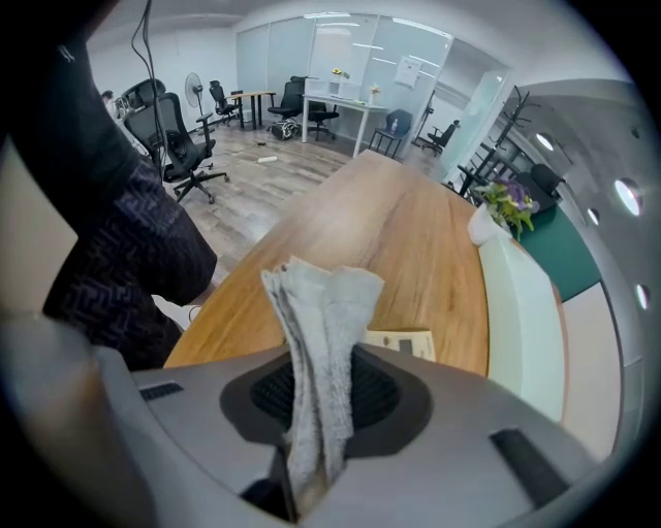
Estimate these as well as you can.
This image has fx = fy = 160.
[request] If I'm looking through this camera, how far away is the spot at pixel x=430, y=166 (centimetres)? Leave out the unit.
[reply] 262.8
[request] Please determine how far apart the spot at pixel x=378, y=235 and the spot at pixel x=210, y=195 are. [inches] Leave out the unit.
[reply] 66.7
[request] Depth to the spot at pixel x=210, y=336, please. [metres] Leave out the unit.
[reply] 0.123
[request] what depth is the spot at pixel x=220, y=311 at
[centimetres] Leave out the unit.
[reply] 13.6
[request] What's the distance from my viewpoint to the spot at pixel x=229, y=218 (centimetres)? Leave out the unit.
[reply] 115.6
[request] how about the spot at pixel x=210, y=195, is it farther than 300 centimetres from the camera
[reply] Nope.
